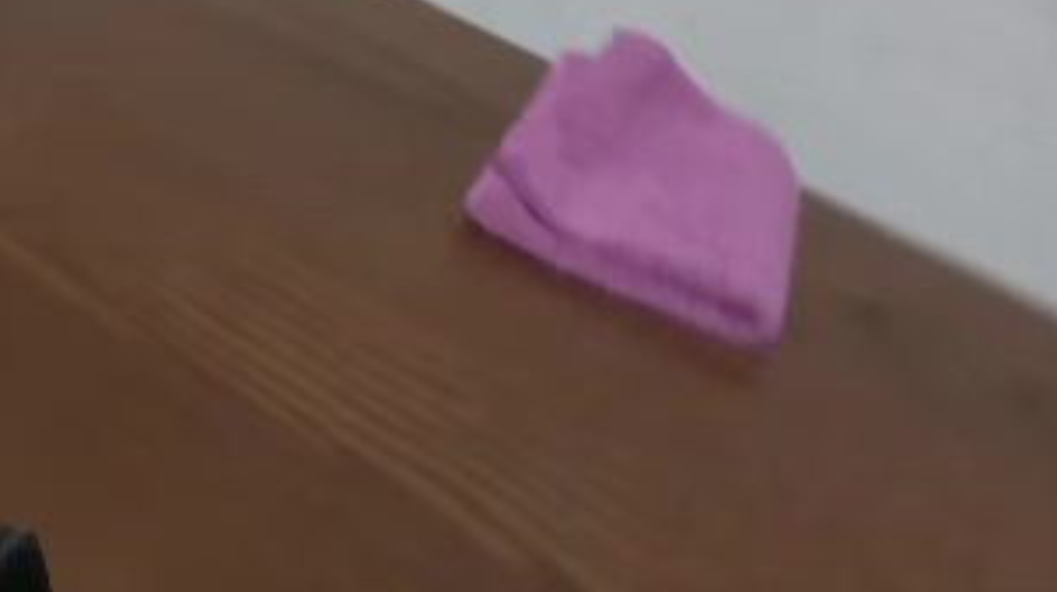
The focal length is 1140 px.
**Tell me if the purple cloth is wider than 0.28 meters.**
No.

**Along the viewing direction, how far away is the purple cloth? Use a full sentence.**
From where the picture was taken, the purple cloth is about 0.544 meters away.

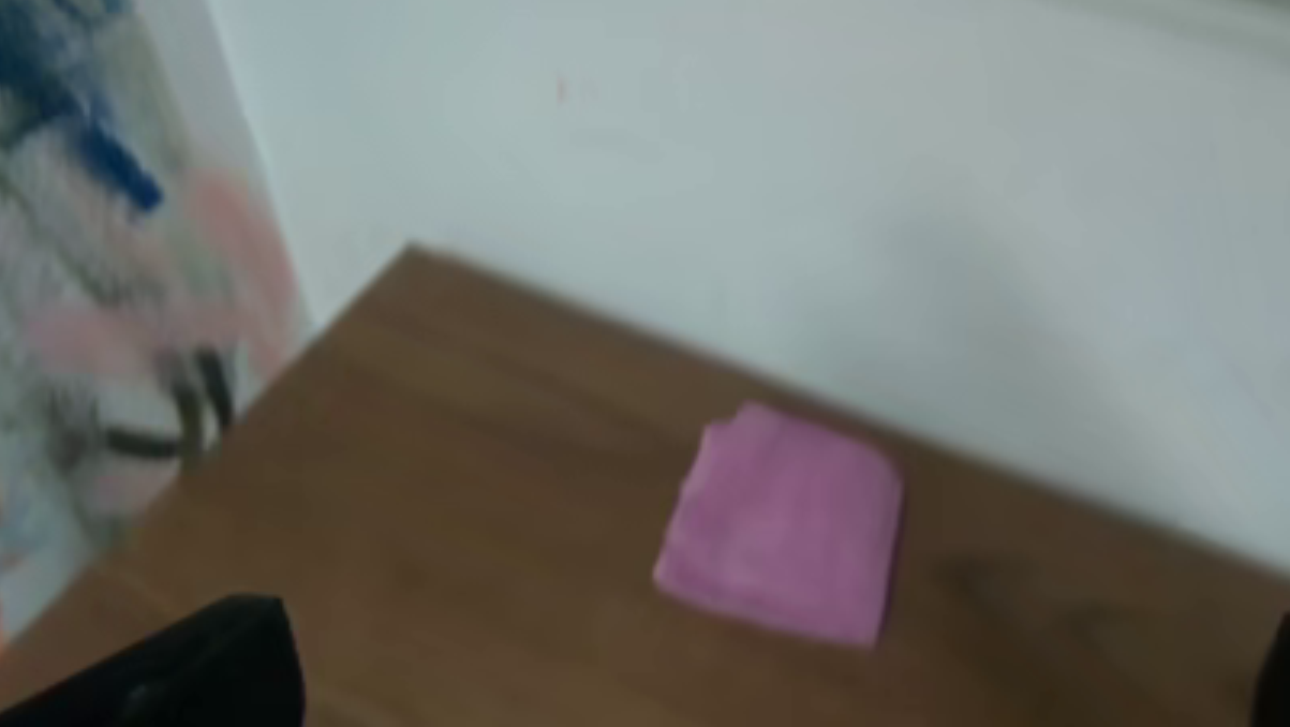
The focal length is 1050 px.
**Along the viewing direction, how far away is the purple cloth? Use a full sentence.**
From where the picture was taken, the purple cloth is about 0.702 meters away.

